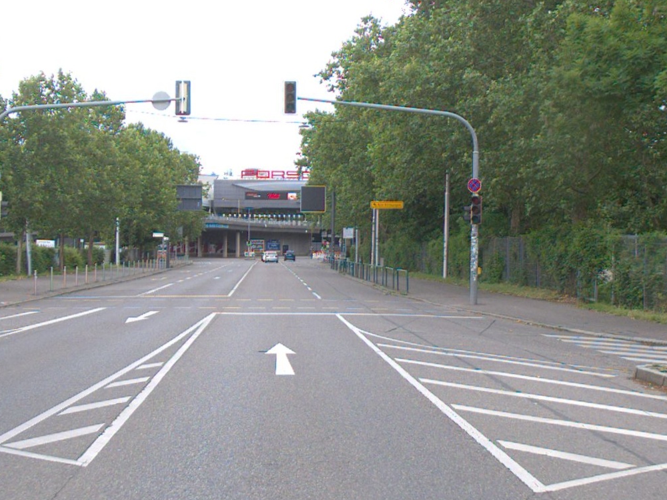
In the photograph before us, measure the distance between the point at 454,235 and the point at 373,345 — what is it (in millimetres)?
42254

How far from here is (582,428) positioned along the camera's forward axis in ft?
32.3

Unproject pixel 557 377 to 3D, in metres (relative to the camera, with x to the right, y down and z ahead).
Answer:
(2.93, 1.59, 14.19)

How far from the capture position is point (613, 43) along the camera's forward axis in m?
24.4

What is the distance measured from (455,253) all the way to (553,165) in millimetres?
24317

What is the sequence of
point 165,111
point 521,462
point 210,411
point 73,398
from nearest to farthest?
point 521,462
point 210,411
point 73,398
point 165,111

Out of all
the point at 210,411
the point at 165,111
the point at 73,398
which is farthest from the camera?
the point at 165,111

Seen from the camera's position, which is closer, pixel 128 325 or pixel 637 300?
pixel 128 325

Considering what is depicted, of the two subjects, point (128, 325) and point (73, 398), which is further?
point (128, 325)

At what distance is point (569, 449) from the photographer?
8791 millimetres

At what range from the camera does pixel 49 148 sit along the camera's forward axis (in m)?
52.5

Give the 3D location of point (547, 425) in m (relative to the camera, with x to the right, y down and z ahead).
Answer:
(1.99, 1.55, 10.09)

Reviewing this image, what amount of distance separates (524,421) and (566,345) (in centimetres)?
1029

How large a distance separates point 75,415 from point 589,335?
1467 centimetres

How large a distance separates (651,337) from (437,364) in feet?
26.4

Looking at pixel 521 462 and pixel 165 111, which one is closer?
pixel 521 462

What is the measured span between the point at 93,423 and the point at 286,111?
23971mm

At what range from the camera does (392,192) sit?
60.7 meters

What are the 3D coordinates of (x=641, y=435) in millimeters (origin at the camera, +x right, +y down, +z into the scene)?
(2685, 1544, 9465)

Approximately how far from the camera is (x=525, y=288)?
40.3 metres

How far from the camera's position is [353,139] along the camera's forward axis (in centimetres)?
6975

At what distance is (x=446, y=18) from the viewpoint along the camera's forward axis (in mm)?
45178

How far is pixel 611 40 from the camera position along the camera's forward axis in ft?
82.4
